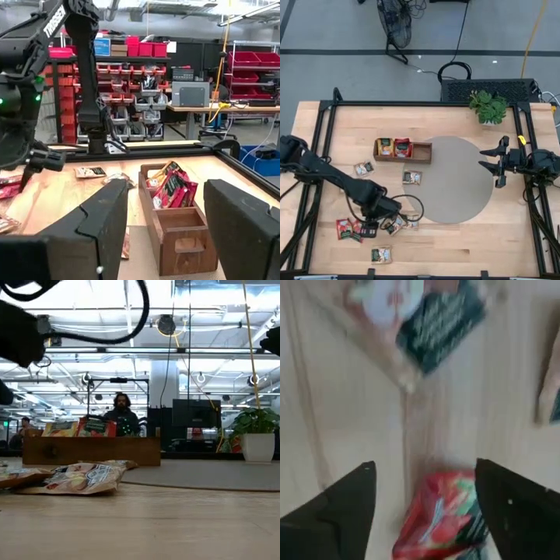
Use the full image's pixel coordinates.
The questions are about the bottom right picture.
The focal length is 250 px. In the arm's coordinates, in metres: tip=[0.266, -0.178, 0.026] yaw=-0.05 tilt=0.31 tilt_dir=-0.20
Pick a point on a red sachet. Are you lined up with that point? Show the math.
Red sachet: pixel (441, 518)
Going straight down, the gripper lands at: (401, 437)
Offset right in the image ~ 0.027 m
Offset up in the image ~ -0.064 m
Image right, in the arm's axes = (cos(yaw), sin(yaw)) = (cos(-0.05), sin(-0.05)) = (0.999, -0.050)
Image up, in the arm's axes = (-sin(yaw), cos(yaw)) = (0.050, 0.999)
Move = offset right * image right + offset up * image up = 0.027 * (0.999, -0.050) + (-0.064) * (0.050, 0.999) = (0.024, -0.065) m
Goal = tip + move = (0.266, -0.178) + (0.024, -0.065) = (0.290, -0.243) m
Distance to move = sqrt(0.024**2 + (-0.065)**2) = 0.069 m
Lined up (within 0.02 m)? 0.069 >= 0.02, so no
